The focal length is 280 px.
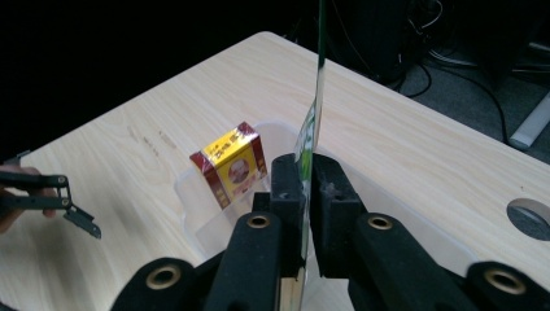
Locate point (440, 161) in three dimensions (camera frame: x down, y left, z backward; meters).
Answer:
(0.008, -0.211, -0.357)

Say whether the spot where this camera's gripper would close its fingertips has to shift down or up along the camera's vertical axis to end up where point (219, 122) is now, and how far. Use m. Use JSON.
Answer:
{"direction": "up", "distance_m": 0.058}

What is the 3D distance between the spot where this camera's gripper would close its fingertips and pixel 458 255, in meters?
0.179

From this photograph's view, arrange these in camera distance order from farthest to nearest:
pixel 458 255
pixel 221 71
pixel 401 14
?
pixel 401 14
pixel 221 71
pixel 458 255

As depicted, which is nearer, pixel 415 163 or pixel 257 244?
pixel 257 244

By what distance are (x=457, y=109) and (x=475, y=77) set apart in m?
0.279

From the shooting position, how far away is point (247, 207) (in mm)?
302

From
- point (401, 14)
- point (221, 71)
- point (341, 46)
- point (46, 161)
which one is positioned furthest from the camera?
point (341, 46)

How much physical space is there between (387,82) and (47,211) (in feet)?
4.827

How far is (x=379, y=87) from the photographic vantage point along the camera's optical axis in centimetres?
45.8

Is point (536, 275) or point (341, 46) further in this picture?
point (341, 46)

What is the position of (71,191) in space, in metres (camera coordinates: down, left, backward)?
(0.050, 0.281, -0.388)

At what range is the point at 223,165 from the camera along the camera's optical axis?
0.768 feet

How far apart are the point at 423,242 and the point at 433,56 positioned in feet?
5.289

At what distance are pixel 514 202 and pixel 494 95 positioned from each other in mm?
1330

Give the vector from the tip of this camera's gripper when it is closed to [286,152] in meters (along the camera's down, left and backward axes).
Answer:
(-0.010, -0.004, -0.206)

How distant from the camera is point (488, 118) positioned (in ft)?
4.131

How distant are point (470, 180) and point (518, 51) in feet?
3.722

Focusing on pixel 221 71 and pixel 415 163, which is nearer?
pixel 415 163

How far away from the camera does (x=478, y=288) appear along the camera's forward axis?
0.171 ft

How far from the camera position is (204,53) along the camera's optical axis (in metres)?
1.007

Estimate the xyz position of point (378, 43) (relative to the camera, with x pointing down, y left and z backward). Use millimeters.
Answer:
(-527, -486, -1319)

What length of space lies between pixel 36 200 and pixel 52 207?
0.014m

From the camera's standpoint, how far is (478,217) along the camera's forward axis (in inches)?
12.13

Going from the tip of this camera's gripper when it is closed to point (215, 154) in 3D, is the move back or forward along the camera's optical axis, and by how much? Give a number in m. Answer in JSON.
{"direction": "forward", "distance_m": 0.121}

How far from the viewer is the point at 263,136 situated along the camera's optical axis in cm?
31.0

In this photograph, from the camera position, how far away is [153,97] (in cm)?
50.1
